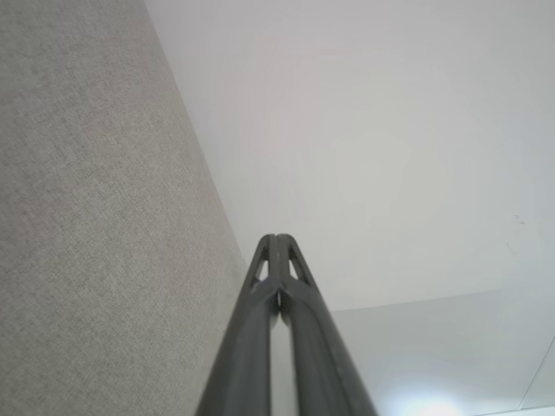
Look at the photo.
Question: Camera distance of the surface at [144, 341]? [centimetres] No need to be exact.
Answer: Approx. 22 centimetres

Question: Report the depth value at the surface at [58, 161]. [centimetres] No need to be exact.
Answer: Approx. 17 centimetres

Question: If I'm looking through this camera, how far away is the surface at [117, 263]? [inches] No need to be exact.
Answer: Approx. 8 inches

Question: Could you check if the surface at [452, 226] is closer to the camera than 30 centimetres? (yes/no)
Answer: No

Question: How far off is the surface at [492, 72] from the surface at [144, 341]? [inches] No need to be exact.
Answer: Approx. 23 inches

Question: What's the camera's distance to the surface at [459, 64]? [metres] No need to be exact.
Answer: Approx. 0.44 metres

